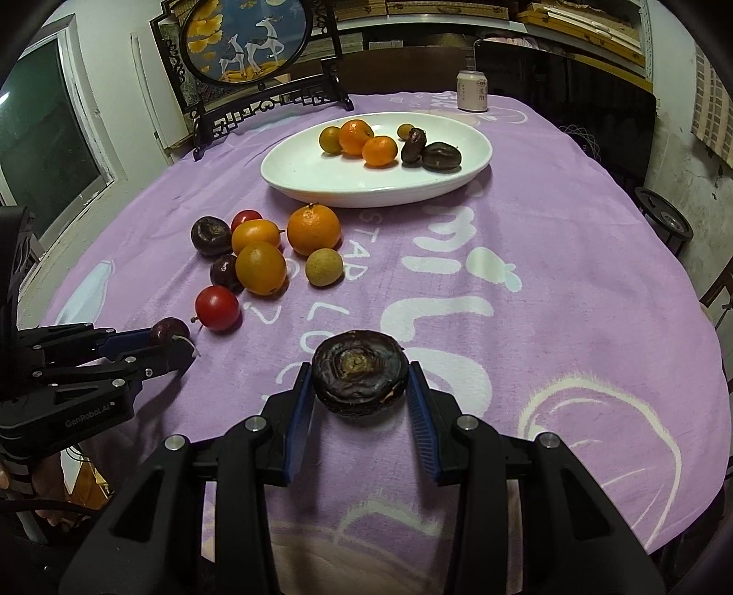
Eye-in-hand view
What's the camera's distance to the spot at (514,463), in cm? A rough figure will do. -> 6 cm.
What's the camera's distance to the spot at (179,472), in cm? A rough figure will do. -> 5 cm.
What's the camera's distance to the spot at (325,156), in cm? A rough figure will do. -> 33 cm.
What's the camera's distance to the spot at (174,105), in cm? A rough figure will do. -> 104 cm.
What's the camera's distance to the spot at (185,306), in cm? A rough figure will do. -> 20 cm.
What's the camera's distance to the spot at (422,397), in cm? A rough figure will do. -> 9 cm.
